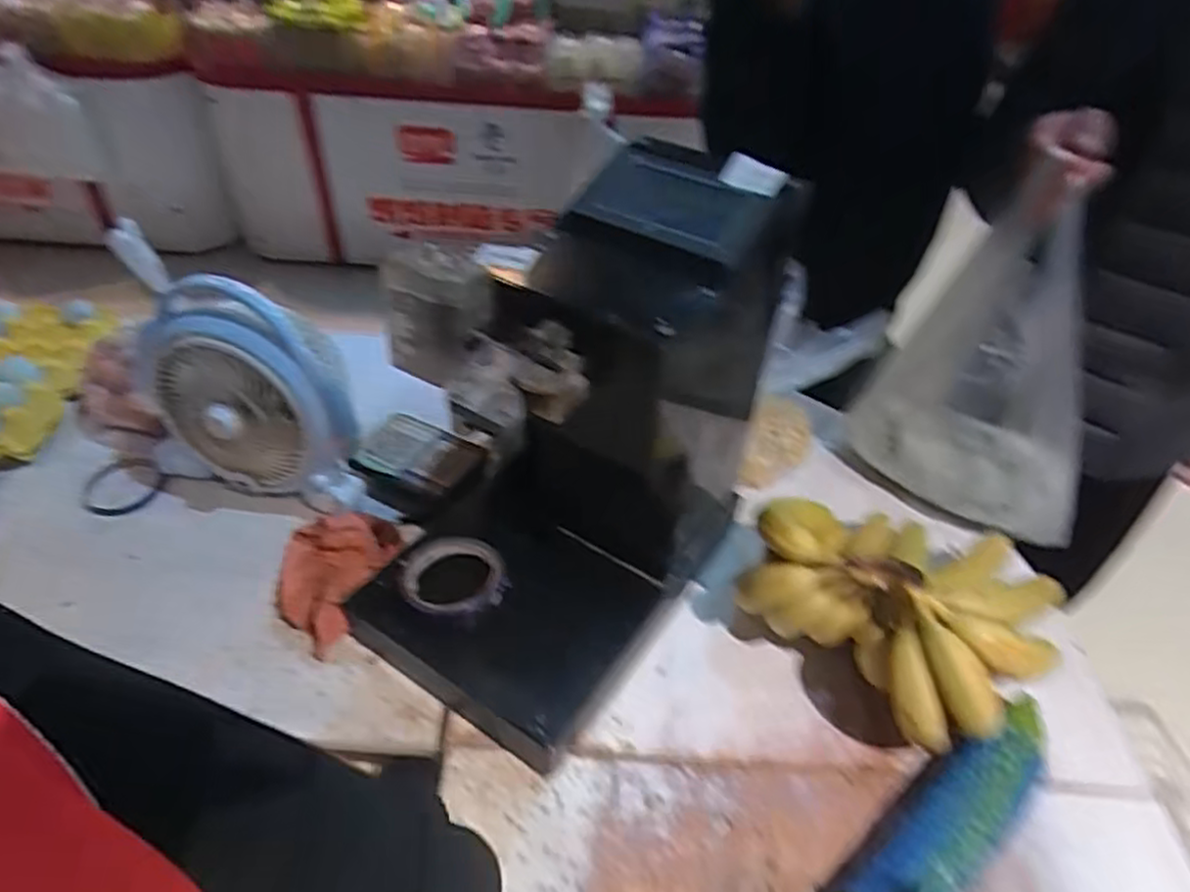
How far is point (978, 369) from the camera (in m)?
0.70
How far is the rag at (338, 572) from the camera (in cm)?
74.6
